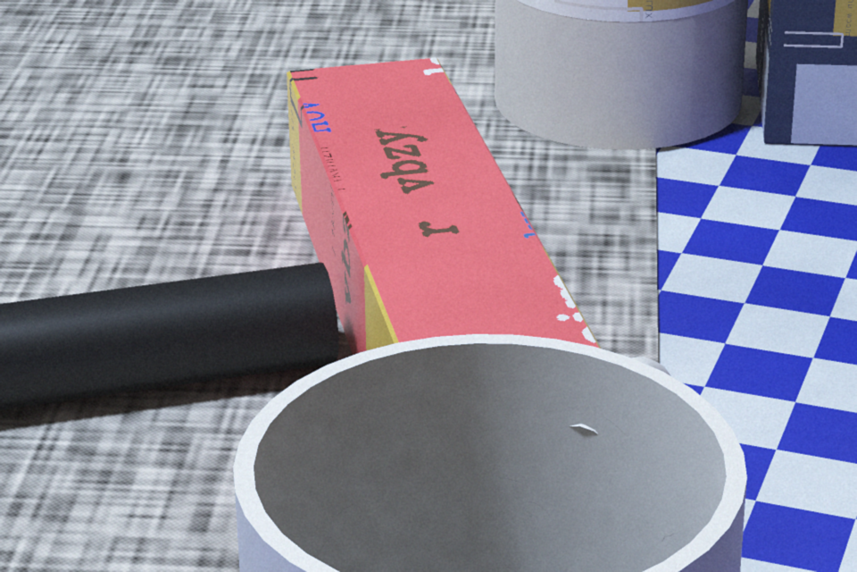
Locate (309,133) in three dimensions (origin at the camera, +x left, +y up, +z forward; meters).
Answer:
(0.031, 0.040, 0.568)

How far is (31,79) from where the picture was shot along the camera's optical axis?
0.689 meters

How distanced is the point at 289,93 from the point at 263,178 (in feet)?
0.111

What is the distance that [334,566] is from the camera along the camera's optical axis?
0.367 metres

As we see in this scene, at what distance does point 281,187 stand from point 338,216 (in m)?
0.090

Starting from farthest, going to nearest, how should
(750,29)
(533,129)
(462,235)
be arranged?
(750,29) > (533,129) > (462,235)

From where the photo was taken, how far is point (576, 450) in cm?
36.4

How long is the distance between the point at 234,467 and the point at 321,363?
196mm

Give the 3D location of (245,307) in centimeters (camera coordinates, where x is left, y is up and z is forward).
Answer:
(4.3, -0.5, 51.0)

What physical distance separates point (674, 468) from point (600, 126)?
0.296 metres

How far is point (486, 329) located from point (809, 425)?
0.285ft

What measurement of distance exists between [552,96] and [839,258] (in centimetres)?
10.5

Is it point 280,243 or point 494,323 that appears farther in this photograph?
point 280,243

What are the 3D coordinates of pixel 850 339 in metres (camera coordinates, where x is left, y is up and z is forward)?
(-0.105, -0.013, 0.542)

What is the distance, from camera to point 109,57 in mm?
705

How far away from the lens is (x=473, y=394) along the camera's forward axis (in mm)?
363

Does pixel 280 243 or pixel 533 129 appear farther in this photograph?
pixel 533 129

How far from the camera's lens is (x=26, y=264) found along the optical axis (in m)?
0.578

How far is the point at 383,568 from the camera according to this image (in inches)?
14.74

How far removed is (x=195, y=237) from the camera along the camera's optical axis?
59.1cm

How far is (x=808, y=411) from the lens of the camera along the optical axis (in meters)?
0.512

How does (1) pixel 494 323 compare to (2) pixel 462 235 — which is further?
(2) pixel 462 235

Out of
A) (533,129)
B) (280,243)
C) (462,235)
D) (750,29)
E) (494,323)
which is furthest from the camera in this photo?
(750,29)
